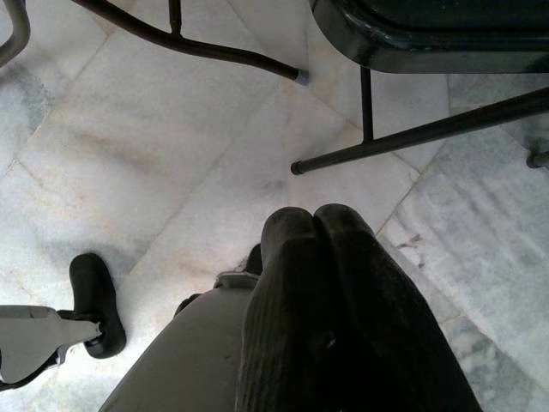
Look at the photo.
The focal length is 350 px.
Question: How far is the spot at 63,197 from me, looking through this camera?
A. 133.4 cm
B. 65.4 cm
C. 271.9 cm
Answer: B

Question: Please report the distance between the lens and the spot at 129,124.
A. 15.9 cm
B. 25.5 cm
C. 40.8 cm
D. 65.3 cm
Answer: D

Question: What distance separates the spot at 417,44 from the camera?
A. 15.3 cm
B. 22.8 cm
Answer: B

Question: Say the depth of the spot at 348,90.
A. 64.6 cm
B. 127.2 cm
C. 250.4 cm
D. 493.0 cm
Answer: A

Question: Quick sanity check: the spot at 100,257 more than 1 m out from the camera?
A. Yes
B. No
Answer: B

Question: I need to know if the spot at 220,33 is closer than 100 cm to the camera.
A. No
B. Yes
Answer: B

